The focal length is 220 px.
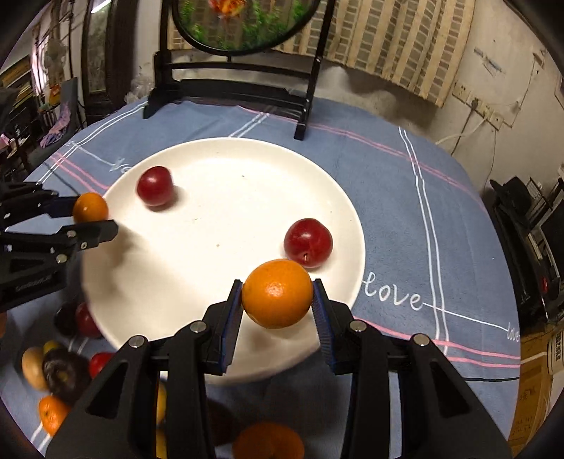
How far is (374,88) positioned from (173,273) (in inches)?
40.92

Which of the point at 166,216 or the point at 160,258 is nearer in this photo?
the point at 160,258

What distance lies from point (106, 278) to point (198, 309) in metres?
0.09

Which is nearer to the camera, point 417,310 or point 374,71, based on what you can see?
point 417,310

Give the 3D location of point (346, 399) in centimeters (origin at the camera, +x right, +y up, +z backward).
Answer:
(5.0, -12.5, -11.9)

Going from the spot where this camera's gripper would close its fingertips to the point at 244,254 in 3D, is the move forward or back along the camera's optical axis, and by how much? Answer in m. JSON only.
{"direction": "forward", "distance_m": 0.057}

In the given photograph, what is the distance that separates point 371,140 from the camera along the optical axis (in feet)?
1.19

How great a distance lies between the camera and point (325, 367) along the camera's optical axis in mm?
136

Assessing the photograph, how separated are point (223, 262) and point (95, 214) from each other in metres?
0.12

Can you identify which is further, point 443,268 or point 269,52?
point 269,52

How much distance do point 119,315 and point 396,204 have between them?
0.32m

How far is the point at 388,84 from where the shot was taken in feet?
2.35

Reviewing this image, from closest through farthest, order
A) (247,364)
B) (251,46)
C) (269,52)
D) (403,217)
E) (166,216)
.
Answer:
(247,364)
(166,216)
(403,217)
(251,46)
(269,52)

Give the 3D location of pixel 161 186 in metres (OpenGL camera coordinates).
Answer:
(-0.113, 0.042, -0.183)

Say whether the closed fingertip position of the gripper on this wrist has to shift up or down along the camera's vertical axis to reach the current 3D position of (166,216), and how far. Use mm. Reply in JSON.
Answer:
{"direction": "up", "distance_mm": 50}

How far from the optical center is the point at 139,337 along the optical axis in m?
0.07

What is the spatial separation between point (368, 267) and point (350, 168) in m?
0.16

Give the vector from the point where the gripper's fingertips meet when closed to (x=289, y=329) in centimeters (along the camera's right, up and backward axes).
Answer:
(0.6, -3.4, -1.5)

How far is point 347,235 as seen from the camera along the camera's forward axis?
0.18 metres

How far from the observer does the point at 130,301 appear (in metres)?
0.14

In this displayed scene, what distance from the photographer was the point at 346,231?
0.616ft

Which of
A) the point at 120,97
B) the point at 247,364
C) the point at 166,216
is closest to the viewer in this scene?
the point at 247,364

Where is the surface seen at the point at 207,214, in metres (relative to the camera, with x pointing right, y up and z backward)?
(-0.071, 0.016, -0.207)

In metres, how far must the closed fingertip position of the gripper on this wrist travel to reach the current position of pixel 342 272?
0.06

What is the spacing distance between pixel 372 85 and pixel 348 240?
3.093 ft

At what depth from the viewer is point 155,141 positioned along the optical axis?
283 mm

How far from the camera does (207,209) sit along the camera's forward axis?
211 millimetres
